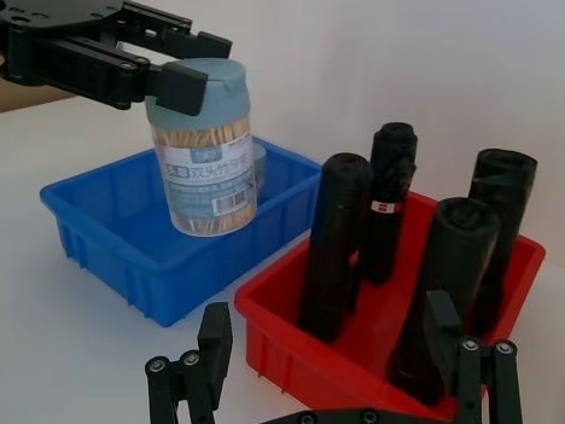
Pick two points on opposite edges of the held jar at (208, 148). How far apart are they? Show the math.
True span ~ 8.9 cm
Edge pixels: (188, 59), (228, 234)
Span in pixels = sqrt((228 - 188)**2 + (234 - 59)**2) = 180 px
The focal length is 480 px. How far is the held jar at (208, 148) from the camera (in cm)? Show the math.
Distance = focal length * true span / span in pixels = 480 * 8.9 / 180 = 23.7 cm
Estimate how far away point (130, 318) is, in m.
0.407
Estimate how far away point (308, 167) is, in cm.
53.8
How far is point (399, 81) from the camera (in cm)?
57.9
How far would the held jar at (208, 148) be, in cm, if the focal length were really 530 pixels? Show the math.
Distance = focal length * true span / span in pixels = 530 * 8.9 / 180 = 26.2 cm
